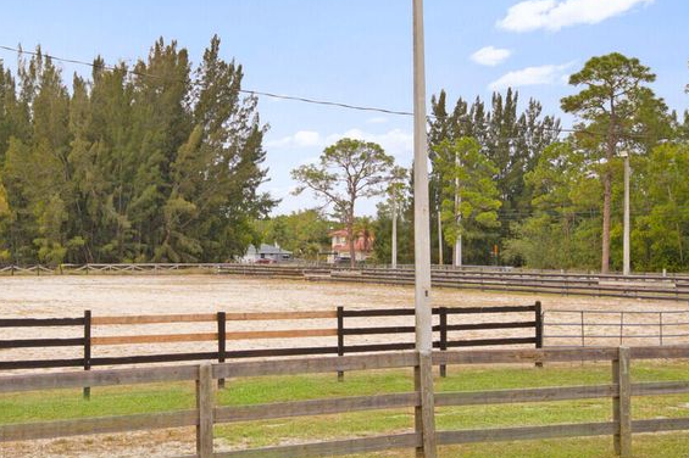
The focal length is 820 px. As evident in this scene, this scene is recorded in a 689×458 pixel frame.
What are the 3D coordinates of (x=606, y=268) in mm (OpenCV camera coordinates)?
(15688, 2440, 52136)

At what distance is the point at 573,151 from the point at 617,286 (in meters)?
20.6

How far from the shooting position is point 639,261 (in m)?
64.4

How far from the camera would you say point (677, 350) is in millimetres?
7546

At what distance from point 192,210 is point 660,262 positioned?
3954 cm

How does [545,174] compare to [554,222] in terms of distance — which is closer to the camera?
[545,174]

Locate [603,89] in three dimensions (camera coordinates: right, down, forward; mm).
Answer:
(15200, -8280, 51531)

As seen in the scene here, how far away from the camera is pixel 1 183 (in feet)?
238

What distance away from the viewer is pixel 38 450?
26.2 feet

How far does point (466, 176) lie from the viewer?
230 ft

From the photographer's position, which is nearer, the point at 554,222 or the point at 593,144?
the point at 593,144

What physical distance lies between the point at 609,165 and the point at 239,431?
4722cm

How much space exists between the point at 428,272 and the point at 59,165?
231 ft

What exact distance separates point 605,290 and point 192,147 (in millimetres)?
48183

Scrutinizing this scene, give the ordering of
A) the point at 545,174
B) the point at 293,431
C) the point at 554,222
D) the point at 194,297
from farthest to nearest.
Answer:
the point at 554,222
the point at 545,174
the point at 194,297
the point at 293,431

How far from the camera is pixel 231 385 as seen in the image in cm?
1233

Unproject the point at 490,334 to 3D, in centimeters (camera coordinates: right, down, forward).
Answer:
(387, 285, 2270)

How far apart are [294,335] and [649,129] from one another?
50.8 m

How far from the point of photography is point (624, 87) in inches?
2025

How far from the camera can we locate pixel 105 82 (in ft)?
254

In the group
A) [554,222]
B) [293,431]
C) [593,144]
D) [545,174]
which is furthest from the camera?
[554,222]

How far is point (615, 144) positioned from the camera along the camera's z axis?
5347cm

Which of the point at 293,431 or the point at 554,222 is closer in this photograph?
the point at 293,431
